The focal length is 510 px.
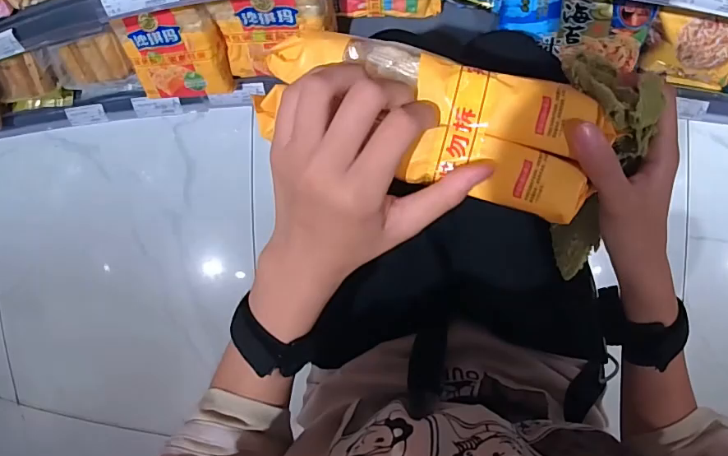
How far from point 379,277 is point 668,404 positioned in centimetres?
27.8

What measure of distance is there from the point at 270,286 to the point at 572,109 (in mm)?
200

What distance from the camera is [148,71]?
25.55 inches

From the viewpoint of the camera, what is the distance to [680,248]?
2.627ft

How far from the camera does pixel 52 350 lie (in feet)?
3.271

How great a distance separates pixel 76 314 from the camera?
0.980 metres

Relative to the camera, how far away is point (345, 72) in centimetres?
23.2

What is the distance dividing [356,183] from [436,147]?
0.182ft

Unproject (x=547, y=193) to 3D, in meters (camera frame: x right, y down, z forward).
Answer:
(0.096, -0.019, 0.254)

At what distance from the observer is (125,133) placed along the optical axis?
0.954 metres

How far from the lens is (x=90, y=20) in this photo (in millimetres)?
471

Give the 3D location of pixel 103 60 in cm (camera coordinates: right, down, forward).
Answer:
(-41.0, -25.1, 67.0)

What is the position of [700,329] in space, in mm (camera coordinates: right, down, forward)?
(647, 198, 810)

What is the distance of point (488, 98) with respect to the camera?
0.832 ft

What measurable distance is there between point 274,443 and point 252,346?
81mm

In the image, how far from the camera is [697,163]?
77.9 cm

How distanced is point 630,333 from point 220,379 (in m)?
0.285
